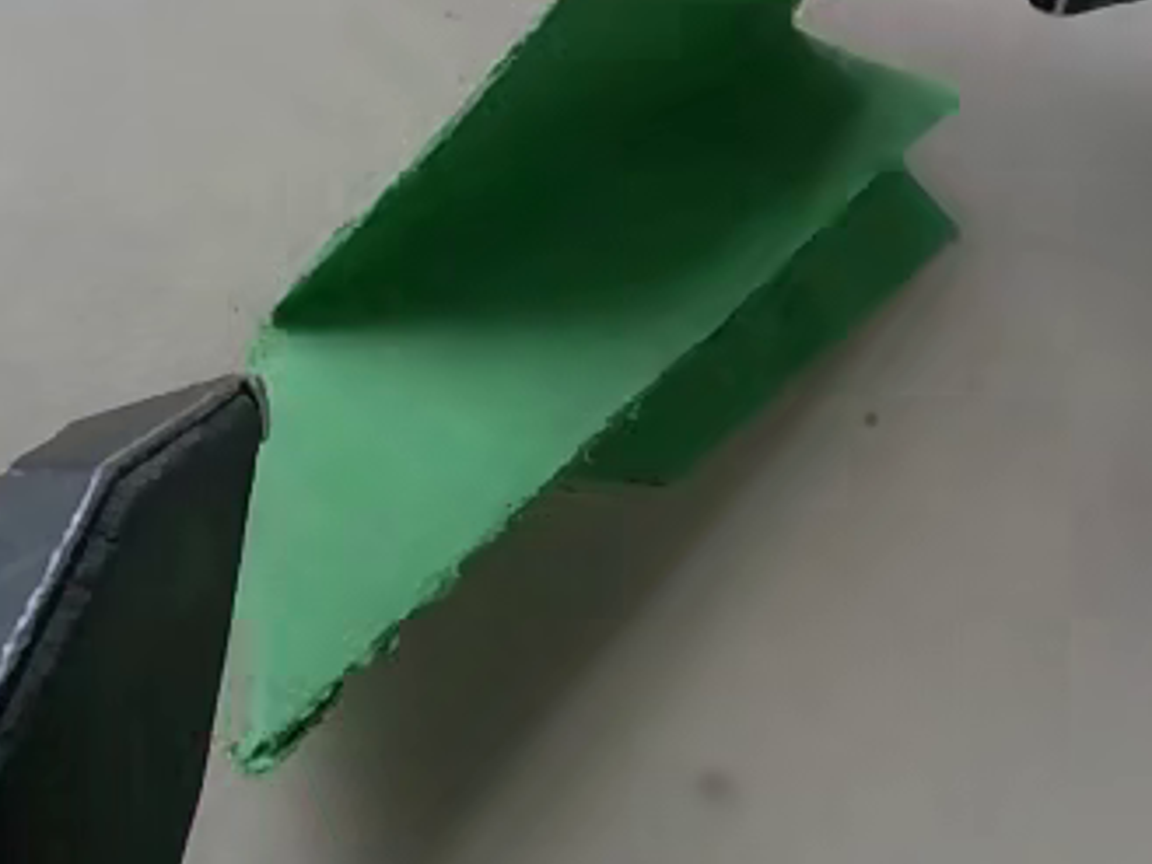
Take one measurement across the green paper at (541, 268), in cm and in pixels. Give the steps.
Physical span ≈ 5.4 cm
Edges: (432, 146), (705, 451)
Apparent span = √((705 − 432)² + (451 − 146)²) = 409 px
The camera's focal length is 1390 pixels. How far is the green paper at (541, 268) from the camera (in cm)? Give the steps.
Depth = focal length × physical span / apparent span = 1390 × 5.4 / 409 = 18.4 cm
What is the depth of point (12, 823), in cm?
6.0
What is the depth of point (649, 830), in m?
0.153
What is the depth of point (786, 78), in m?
0.217
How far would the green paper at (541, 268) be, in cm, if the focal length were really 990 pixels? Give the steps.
Depth = focal length × physical span / apparent span = 990 × 5.4 / 409 = 13.1 cm
